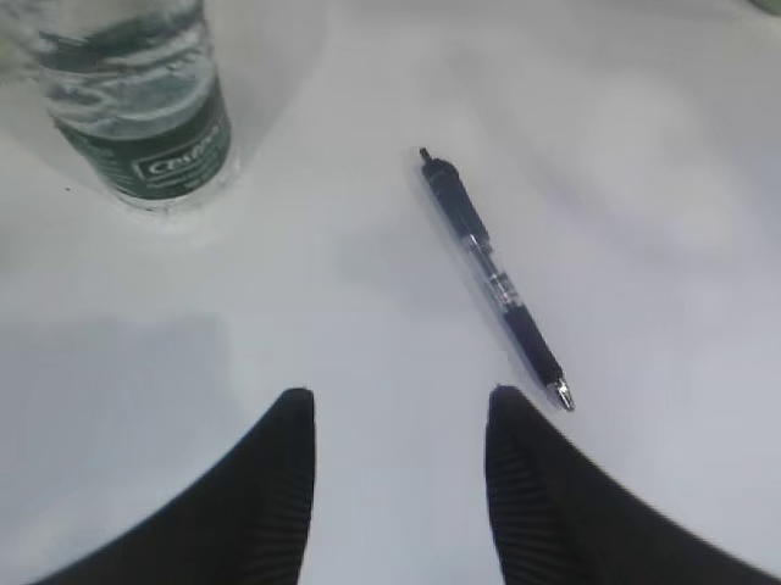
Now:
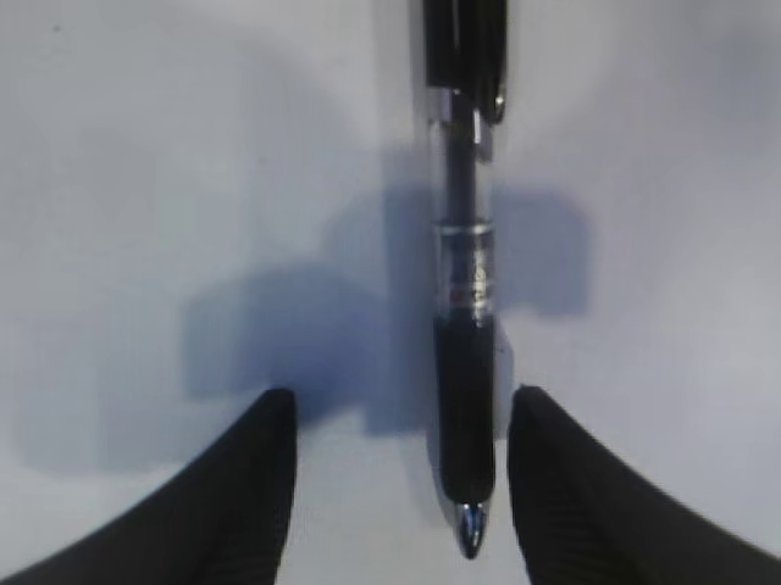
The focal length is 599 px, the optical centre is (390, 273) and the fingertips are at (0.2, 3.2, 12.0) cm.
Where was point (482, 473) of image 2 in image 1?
[553, 366]
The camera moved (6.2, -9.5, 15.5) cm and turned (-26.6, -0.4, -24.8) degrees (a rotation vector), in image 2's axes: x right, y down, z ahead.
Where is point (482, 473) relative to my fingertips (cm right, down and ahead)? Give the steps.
Same point in image 1: (553, 366)
Lens distortion: small
Corrected for the turn = (553, 366) rotated by (26.6, 0.4, 24.8) degrees = (565, 154)
Parallax in y = 154 - 473 = -319 px
Pixels from centre = 154 - 273 = -119 px
Depth = (focal length * move down - pixels from centre * move ahead) / parallax = (599 * (-9.5) - (-119) * 15.5) / (-319) = (-5690.5 - (-1844.5)) / (-319) = -3846 / (-319) = 12.1 cm
Right of the camera = (x - centre x) * depth / focal length = (482 - 390) * 12.1 / 599 = 1.9 cm
Down from the camera = (y - centre y) * depth / focal length = (473 - 273) * 12.1 / 599 = 4.0 cm
From the fingertips = (right, down, depth) - fingertips = (1.9, 4.0, 12.1) - (0.2, 3.2, 12.0) = (1.7, 0.8, 0.1) cm
Would the fingertips close on that exact spot? yes
